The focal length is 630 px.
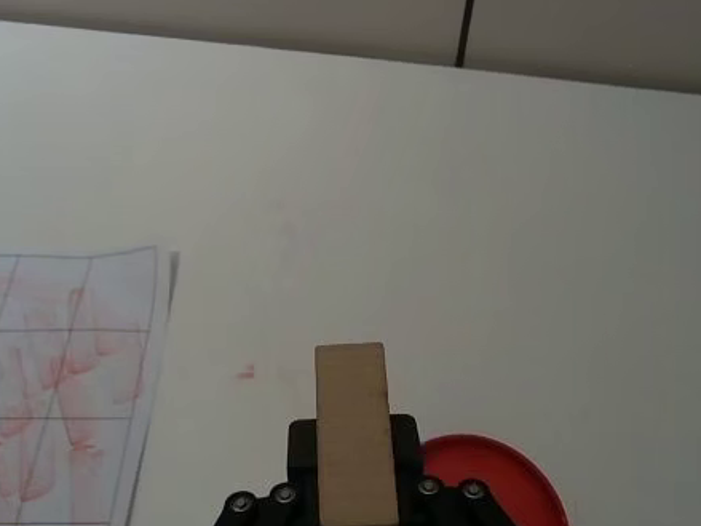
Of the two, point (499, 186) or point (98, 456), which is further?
point (499, 186)

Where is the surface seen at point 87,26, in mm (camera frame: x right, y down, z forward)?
(-164, -147, 389)

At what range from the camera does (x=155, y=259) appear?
0.284 metres

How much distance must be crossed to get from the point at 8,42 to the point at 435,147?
0.254m

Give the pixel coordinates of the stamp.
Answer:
(353, 437)

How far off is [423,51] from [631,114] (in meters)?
0.117

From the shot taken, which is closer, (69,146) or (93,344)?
(93,344)

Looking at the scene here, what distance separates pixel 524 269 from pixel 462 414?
7.5 centimetres

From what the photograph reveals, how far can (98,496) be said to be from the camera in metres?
0.229

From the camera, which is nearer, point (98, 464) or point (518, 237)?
point (98, 464)

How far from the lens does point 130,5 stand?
0.373 meters

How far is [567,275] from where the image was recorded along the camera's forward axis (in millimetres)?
282

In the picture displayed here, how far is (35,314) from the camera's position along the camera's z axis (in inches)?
10.57

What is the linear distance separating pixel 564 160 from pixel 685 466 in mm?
151

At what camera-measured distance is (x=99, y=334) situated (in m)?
0.264

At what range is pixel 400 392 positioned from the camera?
10.00 inches

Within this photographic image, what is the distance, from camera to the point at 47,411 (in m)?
0.246

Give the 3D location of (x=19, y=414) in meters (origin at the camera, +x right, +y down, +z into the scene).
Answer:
(-0.132, 0.061, 0.246)
